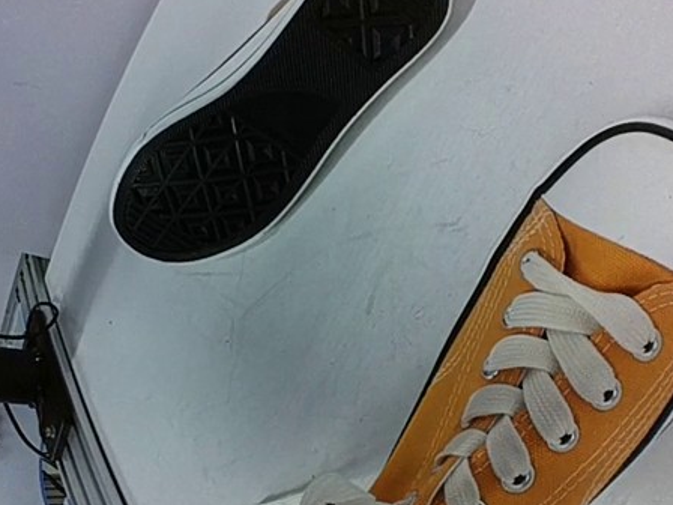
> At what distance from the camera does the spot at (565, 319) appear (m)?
0.136 metres.
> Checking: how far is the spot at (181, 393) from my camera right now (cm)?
34.4 centimetres.
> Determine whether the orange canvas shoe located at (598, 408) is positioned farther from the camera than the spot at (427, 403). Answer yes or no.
No.
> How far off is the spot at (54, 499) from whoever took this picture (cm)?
45.7 centimetres.
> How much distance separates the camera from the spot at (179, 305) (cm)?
36.4 centimetres.
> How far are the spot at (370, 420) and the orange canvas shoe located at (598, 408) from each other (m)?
0.127 metres.
